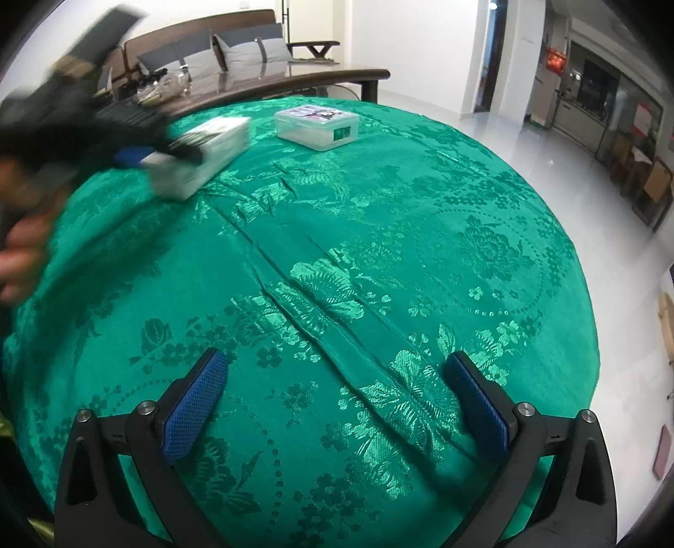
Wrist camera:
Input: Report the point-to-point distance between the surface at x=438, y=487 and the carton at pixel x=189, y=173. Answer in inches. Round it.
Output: 10 inches
